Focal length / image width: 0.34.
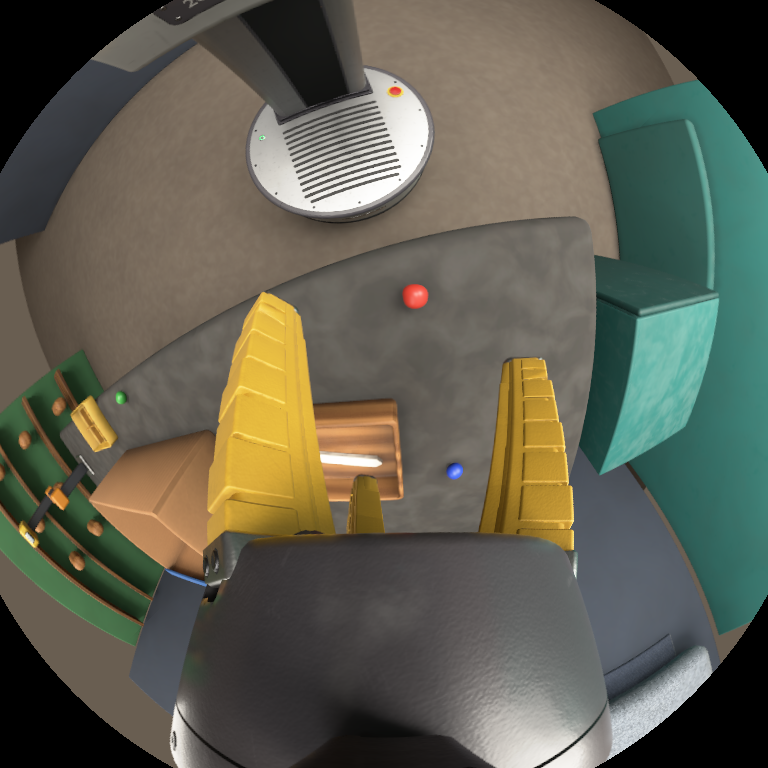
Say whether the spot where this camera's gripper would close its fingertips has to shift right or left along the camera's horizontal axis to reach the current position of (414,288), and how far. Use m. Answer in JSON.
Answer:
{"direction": "right", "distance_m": 0.027}

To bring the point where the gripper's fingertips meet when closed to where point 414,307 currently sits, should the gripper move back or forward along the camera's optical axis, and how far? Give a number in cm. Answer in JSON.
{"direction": "forward", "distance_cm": 11.8}

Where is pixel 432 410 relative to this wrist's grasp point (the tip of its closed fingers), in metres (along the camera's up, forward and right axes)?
(-0.027, 0.204, 0.061)

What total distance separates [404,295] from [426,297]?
0.072ft

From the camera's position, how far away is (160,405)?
34.7 centimetres

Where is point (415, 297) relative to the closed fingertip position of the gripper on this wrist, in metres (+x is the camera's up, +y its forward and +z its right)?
(0.091, 0.109, 0.028)

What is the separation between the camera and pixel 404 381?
319 millimetres

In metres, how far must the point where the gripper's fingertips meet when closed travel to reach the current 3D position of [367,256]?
0.184

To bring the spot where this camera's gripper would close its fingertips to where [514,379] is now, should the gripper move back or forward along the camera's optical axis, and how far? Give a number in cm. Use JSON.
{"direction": "back", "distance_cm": 3.2}

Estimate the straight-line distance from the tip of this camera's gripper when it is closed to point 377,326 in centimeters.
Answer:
16.5

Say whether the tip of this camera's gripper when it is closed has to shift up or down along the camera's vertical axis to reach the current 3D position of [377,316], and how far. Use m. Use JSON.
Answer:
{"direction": "up", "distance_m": 0.080}

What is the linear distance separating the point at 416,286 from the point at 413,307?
0.021 metres

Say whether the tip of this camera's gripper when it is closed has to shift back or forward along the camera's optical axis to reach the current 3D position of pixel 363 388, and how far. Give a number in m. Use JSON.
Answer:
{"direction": "forward", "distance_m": 0.189}

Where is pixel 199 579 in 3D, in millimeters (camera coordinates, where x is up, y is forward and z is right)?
(-460, 390, -434)

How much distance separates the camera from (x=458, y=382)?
0.319 metres

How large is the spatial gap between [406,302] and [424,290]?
0.071 ft

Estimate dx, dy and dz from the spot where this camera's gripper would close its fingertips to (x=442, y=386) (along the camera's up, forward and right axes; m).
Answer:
(0.004, 0.186, 0.070)

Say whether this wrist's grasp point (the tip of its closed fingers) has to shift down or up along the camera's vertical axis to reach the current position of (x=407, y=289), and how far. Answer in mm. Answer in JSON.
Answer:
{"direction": "up", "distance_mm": 100}

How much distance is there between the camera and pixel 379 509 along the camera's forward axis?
12.5cm

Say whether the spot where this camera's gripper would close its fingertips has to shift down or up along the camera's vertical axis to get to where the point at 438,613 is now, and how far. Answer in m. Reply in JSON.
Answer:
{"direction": "down", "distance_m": 0.017}
